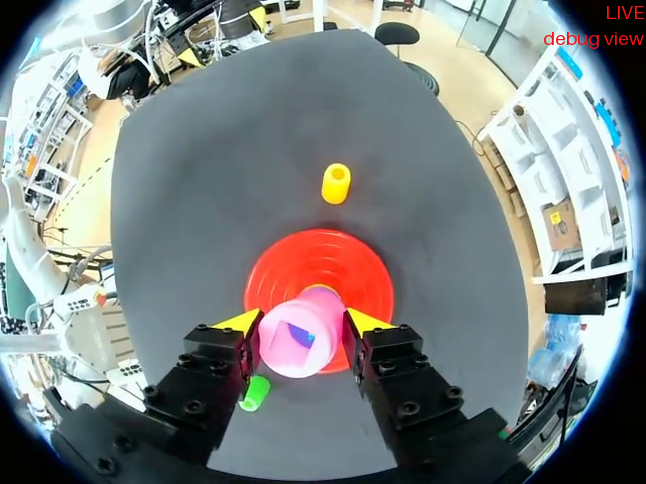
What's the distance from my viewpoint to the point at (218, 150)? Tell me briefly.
Measured from the camera, the point at (218, 150) is 0.288m away.

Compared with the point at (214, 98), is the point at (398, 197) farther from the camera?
No.

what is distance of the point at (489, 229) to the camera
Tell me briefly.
In this image, the depth of the point at (489, 229) is roughly 0.239m.

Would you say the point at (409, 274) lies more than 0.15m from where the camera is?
Yes.

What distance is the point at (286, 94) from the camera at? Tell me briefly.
Seen from the camera, the point at (286, 94) lies at a depth of 0.301m.

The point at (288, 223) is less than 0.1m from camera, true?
No.

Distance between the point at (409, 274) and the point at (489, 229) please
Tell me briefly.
The straight-line distance between the point at (409, 274) and the point at (489, 229) is 0.160m.

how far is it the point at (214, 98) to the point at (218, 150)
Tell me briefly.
A string stretched from the point at (214, 98) to the point at (218, 150) would measure 0.138m.

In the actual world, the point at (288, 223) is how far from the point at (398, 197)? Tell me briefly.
As the crow flies, the point at (288, 223) to the point at (398, 197) is 0.145m.

